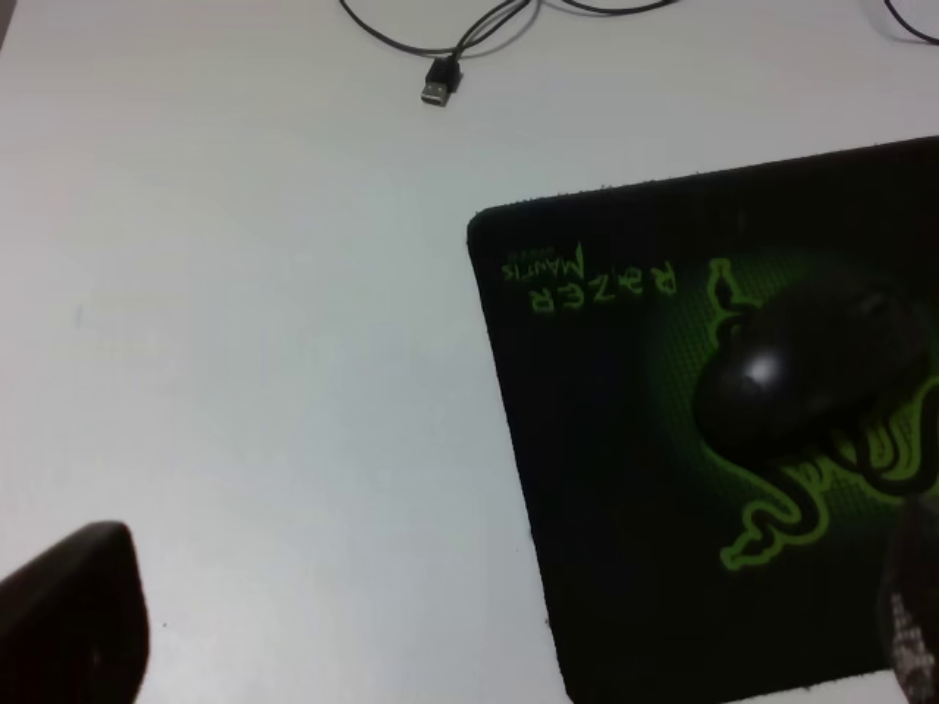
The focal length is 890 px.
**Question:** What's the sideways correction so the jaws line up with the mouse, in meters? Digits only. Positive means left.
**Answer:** -0.141

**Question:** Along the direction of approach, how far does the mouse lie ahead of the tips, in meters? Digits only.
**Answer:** 0.231

